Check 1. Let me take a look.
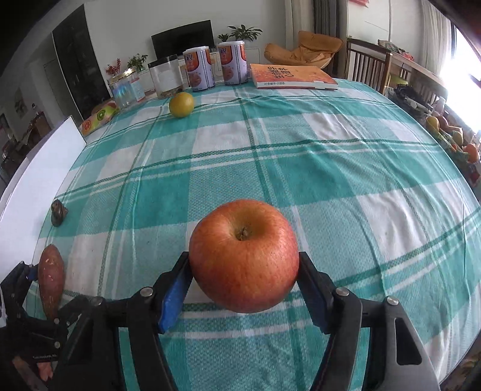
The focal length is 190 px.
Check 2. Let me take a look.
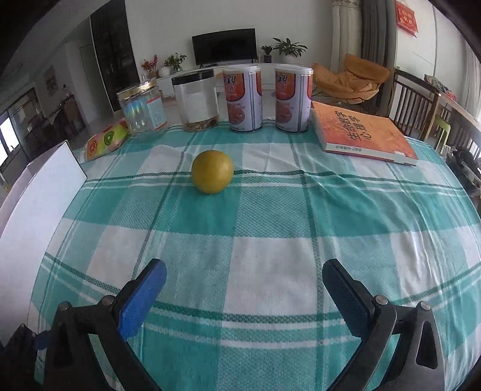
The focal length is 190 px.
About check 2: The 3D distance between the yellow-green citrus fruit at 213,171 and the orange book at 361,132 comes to 26.3 cm.
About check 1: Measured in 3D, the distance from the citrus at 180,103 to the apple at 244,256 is 30.7 cm.
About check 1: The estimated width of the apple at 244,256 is 5.8 cm.
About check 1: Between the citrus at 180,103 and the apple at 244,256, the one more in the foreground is the apple.
